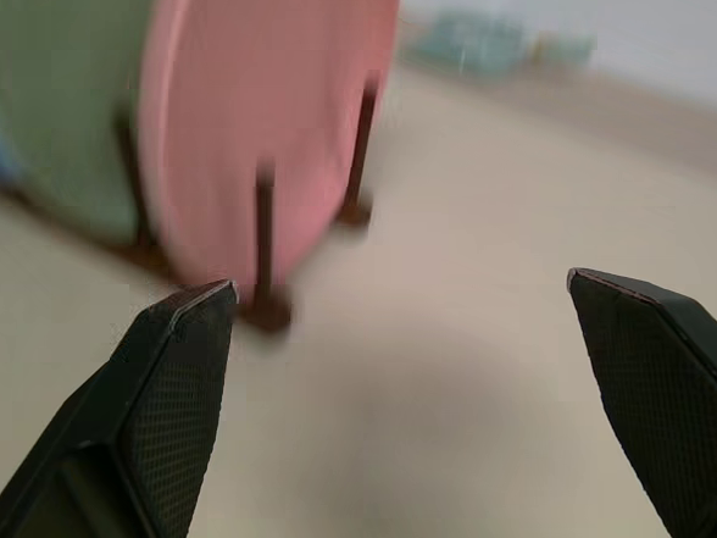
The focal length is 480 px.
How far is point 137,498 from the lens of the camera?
60 mm

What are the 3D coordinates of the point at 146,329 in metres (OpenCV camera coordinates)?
(-0.031, 0.009, 0.071)

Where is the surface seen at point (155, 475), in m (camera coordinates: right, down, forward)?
(-0.027, 0.027, 0.064)

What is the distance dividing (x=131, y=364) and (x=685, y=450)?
7.8cm

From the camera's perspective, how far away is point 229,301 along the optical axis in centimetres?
9.9

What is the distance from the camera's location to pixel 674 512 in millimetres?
69

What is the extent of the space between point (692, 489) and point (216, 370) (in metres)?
0.08

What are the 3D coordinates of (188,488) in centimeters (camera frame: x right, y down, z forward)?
(-2.6, 3.4, 7.4)

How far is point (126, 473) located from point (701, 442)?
0.07 meters

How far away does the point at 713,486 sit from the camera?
0.06 meters

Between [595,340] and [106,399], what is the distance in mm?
84

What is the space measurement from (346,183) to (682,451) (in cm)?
26.2

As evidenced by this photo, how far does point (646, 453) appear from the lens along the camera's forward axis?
2.98 inches

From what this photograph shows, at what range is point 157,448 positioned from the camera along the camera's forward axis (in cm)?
6.4

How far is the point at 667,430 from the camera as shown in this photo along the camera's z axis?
0.232 ft

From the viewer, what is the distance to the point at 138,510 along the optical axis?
0.200 ft

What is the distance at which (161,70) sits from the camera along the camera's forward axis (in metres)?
0.13
